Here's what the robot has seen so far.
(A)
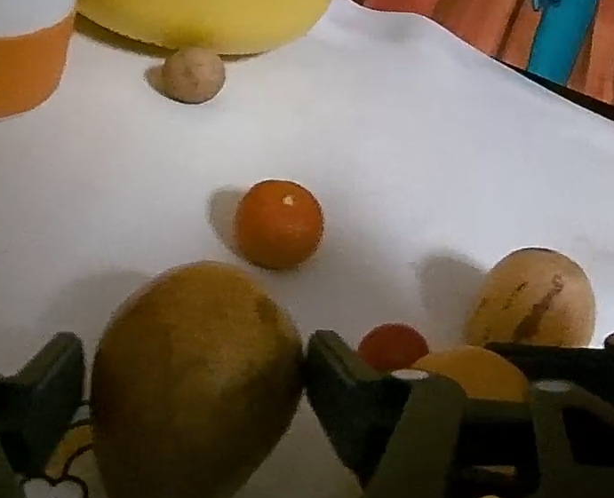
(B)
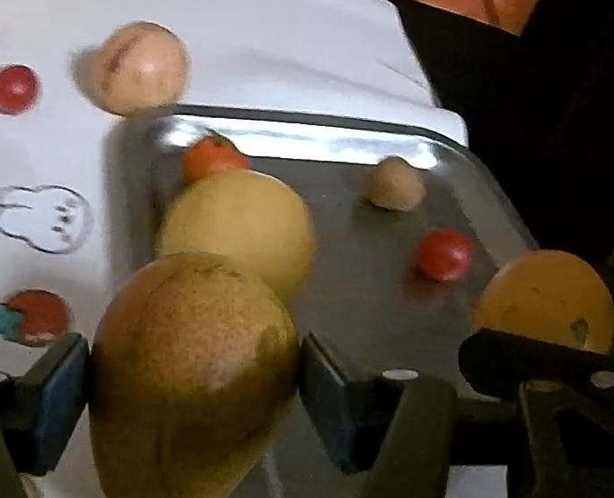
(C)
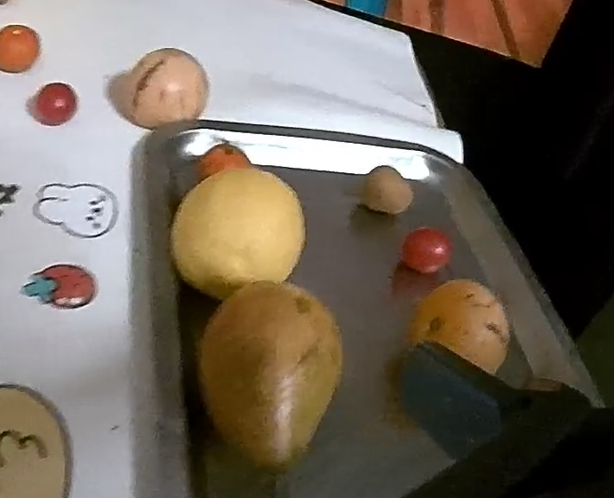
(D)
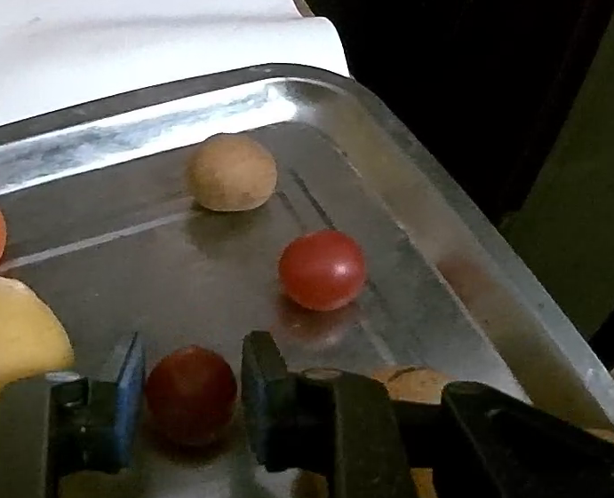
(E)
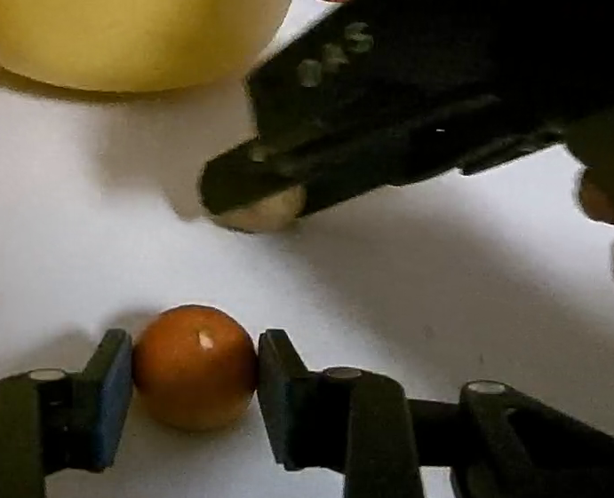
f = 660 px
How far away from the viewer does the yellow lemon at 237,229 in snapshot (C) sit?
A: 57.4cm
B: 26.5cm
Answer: B
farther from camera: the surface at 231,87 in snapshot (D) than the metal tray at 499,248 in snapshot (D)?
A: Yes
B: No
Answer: A
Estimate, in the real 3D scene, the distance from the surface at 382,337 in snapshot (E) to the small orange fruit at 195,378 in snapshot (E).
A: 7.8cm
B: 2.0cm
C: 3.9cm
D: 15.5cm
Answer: A
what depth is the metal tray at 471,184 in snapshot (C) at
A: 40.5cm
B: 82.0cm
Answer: A
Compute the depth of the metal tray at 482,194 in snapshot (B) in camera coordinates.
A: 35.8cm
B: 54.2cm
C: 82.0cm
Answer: A
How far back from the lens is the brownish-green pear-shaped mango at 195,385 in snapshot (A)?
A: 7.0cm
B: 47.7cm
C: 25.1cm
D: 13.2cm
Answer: D
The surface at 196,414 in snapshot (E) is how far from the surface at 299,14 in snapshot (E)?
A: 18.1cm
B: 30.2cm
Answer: B
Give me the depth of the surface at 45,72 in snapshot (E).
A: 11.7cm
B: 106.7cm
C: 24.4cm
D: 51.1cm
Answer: C
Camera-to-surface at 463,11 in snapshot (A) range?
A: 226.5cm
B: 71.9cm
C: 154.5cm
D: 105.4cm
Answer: B
